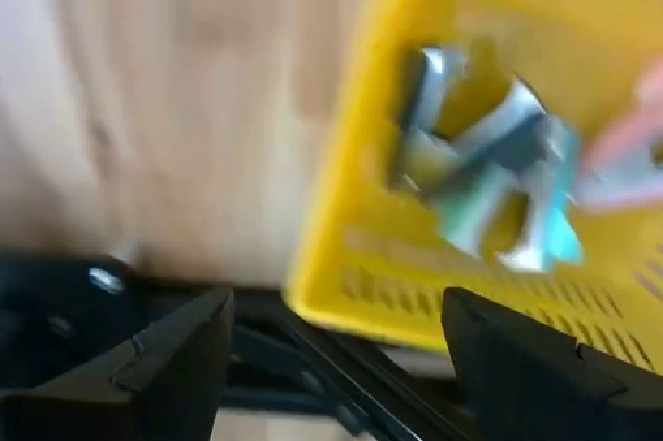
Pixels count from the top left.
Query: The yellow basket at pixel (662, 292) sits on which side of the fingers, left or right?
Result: right
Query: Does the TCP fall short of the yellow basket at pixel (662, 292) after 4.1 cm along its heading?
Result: yes
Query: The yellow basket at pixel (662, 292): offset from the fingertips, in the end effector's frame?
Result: 13.7 cm right, 2.3 cm down, 5.6 cm forward
